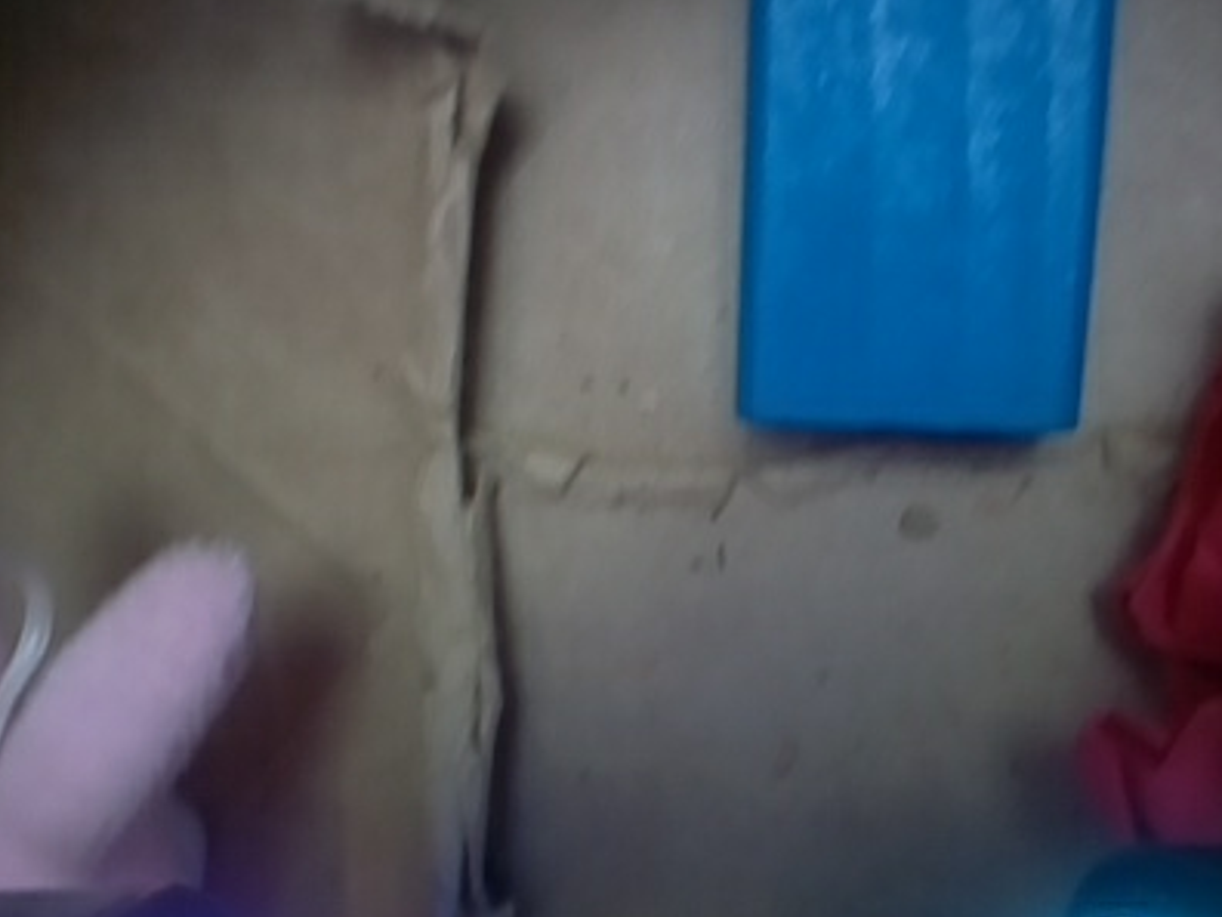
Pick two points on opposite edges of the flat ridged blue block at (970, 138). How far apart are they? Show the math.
Physical span ≈ 3.0 cm
Opposite edges: (748, 131), (1103, 143)
Span in the image = sqrt((1103 - 748)^2 + (143 - 131)^2) = 355 px
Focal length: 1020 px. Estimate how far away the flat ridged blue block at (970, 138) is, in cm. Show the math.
Distance = focal length * physical span / span in the image = 1020 * 3.0 / 355 = 8.6 cm
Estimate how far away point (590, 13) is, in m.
0.105
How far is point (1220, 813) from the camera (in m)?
0.077
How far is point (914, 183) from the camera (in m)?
0.085
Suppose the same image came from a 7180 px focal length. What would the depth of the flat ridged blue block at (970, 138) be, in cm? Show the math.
Distance = focal length * physical span / span in the image = 7180 * 3.0 / 355 = 60.7 cm
